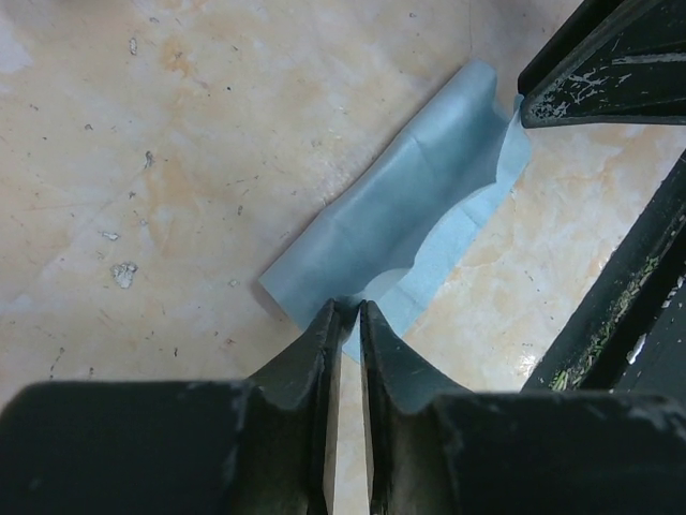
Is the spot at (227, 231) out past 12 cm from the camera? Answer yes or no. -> Yes.
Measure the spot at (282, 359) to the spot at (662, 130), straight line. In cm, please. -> 25.1 cm.
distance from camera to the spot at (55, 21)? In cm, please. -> 14.8 cm.
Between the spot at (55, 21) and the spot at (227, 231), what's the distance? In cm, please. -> 9.5 cm.
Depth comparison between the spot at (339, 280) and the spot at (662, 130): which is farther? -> The spot at (662, 130).
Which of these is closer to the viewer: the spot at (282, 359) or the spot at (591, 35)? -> The spot at (282, 359).
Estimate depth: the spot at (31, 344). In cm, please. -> 14.3 cm.
